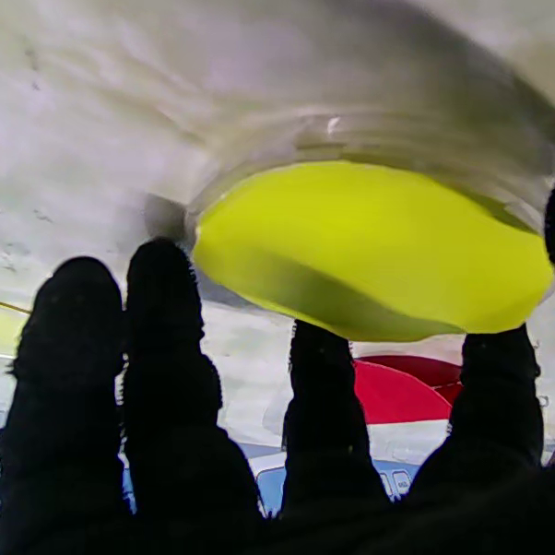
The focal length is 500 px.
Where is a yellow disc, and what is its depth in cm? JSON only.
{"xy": [351, 244], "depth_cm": 10.3}
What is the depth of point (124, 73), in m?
0.089
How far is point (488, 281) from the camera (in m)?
0.110
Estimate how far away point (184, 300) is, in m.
0.123
